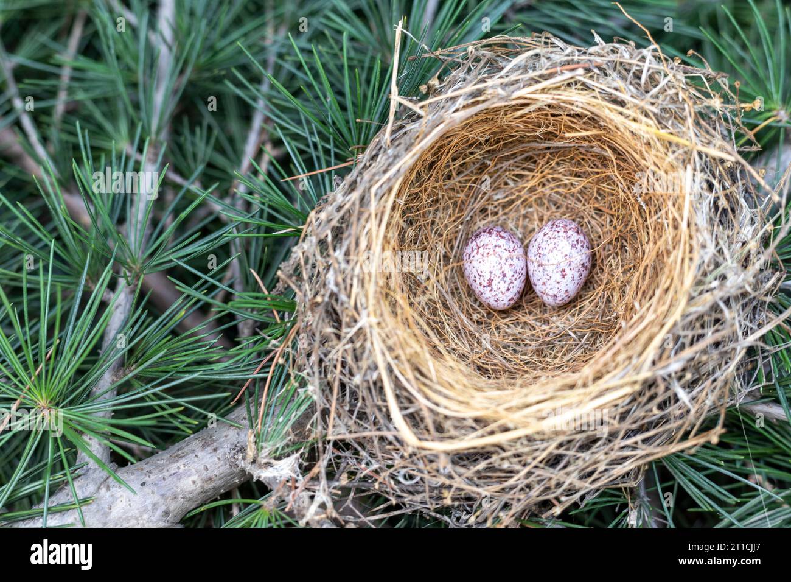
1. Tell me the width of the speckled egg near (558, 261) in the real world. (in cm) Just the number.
1.4
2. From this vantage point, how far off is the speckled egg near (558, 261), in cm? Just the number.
18.8
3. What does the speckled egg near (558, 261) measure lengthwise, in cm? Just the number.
2.0
